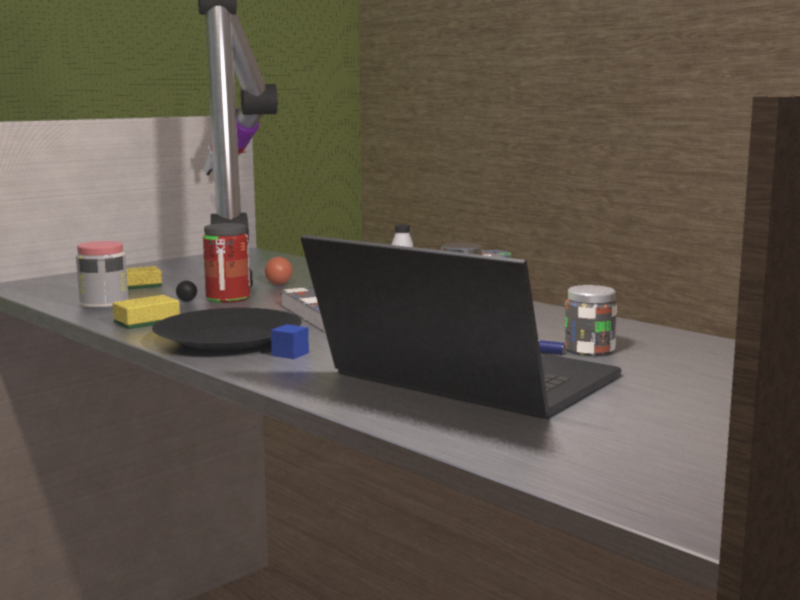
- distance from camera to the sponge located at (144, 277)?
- 1.93 m
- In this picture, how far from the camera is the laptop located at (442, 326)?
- 1.18 m
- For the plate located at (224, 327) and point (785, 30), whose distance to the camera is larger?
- Point (785, 30)
